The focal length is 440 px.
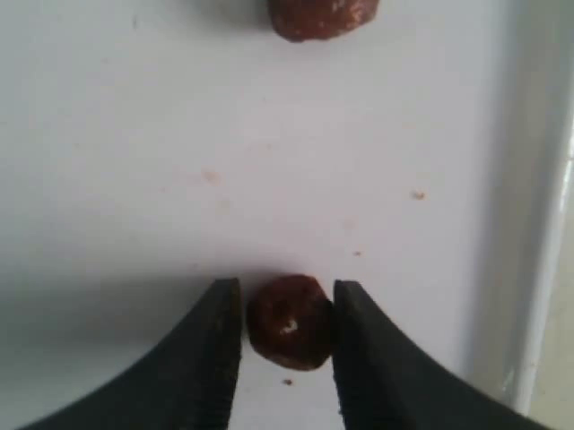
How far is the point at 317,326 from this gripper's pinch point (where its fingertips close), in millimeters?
11

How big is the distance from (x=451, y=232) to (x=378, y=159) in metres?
0.034

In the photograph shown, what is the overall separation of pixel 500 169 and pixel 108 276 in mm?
116

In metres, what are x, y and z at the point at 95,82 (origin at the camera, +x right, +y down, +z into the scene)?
(-0.045, -0.026, 0.105)

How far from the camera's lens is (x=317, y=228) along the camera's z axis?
127 millimetres

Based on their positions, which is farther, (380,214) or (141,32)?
(380,214)

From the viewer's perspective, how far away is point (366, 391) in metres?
0.082

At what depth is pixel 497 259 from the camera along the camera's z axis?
141mm

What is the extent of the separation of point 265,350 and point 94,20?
0.090m

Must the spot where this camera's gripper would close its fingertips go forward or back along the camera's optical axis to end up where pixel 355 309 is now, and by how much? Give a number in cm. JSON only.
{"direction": "back", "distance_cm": 2.2}

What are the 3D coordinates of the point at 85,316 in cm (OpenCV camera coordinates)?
(-5.4, 3.3, 12.0)

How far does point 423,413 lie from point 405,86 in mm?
84

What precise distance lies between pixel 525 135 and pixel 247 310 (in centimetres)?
9.4

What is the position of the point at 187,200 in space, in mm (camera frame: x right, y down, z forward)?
(-26, 1, 117)

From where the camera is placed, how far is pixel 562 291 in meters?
0.152

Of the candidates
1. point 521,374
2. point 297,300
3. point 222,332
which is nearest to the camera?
point 222,332

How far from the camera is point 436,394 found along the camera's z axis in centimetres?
6.8

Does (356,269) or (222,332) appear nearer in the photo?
(222,332)

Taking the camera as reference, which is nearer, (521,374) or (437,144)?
(437,144)

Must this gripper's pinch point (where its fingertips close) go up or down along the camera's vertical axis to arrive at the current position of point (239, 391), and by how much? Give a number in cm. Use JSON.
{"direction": "down", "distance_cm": 2.9}

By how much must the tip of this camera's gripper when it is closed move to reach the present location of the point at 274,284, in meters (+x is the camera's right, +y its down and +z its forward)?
(-0.005, -0.007, 0.001)

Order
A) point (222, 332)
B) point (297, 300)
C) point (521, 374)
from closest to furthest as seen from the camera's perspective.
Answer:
1. point (222, 332)
2. point (297, 300)
3. point (521, 374)

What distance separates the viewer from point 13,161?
0.348 feet

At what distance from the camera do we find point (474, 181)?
13.2 centimetres

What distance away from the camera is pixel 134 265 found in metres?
0.119

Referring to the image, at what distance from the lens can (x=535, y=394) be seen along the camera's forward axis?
0.538ft

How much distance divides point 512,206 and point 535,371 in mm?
68
